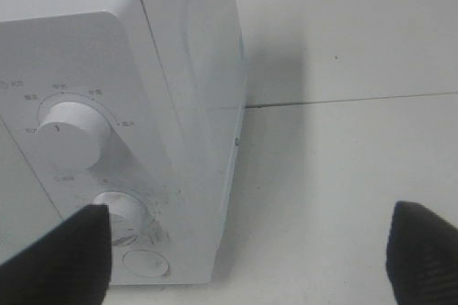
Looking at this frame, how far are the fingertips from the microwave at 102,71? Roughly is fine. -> 0.15 m.
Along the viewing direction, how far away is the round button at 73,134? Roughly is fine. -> 0.25 m.
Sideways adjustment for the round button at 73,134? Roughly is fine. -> 0.09 m left.
